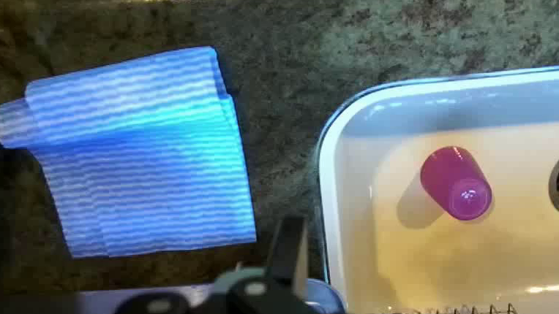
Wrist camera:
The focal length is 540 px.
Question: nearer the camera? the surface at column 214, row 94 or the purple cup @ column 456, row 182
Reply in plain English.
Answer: The surface at column 214, row 94 is closest.

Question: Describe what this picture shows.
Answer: A striped cloth lies on a dark mottled countertop beside a pale sink with a purple cup in it, with part of a gripper visible at the bottom edge.

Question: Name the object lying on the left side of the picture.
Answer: It is a folded cloth with blue and white stripes.

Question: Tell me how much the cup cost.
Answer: Can't tell from the photo.

